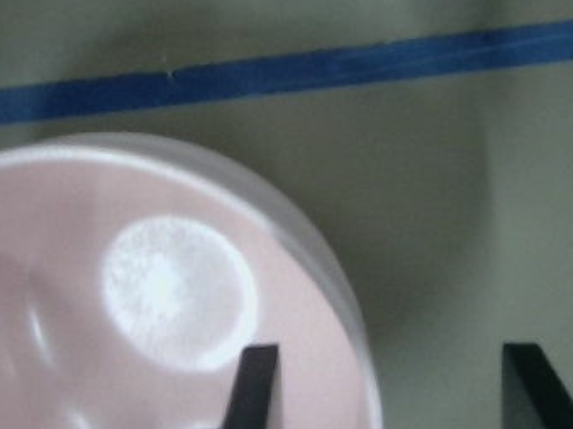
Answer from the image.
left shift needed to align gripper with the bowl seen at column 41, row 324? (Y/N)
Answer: Y
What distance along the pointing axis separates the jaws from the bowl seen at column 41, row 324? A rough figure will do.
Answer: 2 inches
